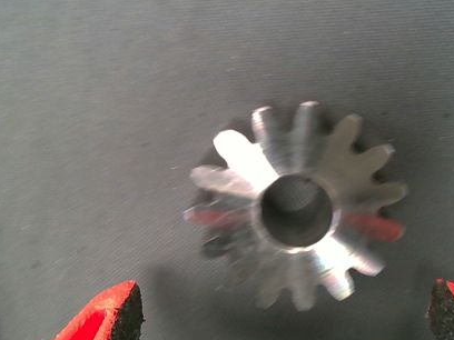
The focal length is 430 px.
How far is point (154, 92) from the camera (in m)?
0.10
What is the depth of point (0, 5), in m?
0.10
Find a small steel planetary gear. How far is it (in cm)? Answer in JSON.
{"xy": [292, 211], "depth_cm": 10.7}
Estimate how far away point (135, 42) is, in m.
0.10
